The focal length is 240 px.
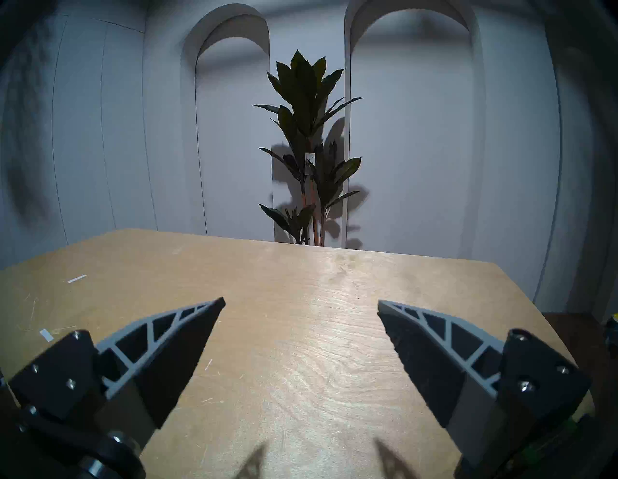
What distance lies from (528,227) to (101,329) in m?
1.828

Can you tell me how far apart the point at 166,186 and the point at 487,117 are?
2353mm

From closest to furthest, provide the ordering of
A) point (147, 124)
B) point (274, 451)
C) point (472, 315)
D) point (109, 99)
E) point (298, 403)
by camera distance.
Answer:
point (274, 451)
point (298, 403)
point (472, 315)
point (109, 99)
point (147, 124)

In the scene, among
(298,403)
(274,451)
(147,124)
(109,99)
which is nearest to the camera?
(274,451)

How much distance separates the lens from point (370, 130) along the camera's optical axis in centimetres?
151.2

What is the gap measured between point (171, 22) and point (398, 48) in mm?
1780

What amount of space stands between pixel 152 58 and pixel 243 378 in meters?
2.480

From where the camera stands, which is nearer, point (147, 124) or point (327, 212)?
point (327, 212)

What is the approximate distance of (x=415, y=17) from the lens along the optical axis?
3.957ft

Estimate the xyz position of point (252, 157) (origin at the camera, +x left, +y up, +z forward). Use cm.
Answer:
(40.1, 63.6, 182.8)

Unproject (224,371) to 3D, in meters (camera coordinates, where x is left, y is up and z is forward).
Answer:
(0.081, -0.137, 0.230)

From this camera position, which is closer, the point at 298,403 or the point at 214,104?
the point at 298,403

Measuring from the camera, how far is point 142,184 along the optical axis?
1.905 metres

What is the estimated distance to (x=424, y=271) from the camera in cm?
44.4

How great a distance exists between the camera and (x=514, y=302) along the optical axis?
0.316 m

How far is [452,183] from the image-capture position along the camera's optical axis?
1.422 metres

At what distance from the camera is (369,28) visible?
1323mm

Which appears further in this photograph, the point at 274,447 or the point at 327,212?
the point at 327,212

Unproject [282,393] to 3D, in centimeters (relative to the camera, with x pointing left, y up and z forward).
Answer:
(1.9, -14.4, 20.5)

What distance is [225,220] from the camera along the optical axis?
81.43 inches

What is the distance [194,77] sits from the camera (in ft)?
5.846

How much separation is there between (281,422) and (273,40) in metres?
1.861

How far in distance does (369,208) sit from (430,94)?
0.825 metres
